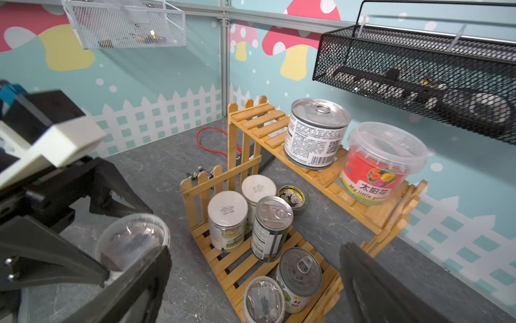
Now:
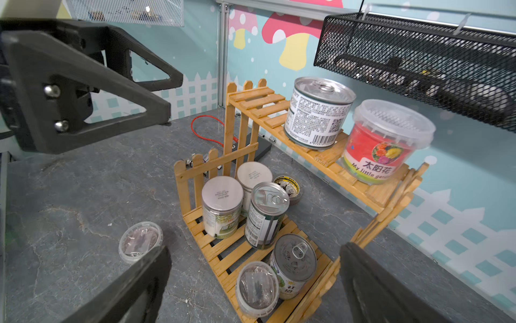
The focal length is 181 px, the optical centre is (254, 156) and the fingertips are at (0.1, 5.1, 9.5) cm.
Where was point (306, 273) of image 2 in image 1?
[312, 288]
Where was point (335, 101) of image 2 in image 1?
[330, 126]
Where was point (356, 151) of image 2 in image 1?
[353, 174]
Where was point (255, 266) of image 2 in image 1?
[261, 281]
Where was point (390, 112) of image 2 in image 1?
[385, 134]
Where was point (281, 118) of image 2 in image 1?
[281, 136]
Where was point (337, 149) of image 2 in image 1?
[336, 167]
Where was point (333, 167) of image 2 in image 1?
[332, 187]
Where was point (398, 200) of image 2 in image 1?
[395, 222]
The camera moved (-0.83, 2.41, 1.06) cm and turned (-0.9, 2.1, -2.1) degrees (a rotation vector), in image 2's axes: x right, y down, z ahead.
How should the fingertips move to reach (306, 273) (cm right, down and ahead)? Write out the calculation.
Match in image 1: (312, 288)
Lens distortion: small, but non-square pixels can throw off triangulation
Depth ≈ 29.8 cm
Right of the camera ≈ 8.7 cm
Down from the camera ≈ 18.0 cm
From the fingertips = (right, down, depth) - fingertips = (8.7, 18.0, 29.8) - (0.1, 5.1, 9.5) = (8.6, 12.9, 20.3) cm
Between the fingers? no
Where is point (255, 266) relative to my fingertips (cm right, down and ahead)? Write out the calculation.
Match in image 1: (261, 281)
Lens distortion: small, but non-square pixels can throw off triangulation
Depth ≈ 31.1 cm
Right of the camera ≈ 0.2 cm
Down from the camera ≈ 17.6 cm
From the fingertips = (right, down, depth) - fingertips = (0.2, 17.6, 31.1) - (0.1, 5.1, 9.5) = (0.1, 12.5, 21.6) cm
Between the fingers? no
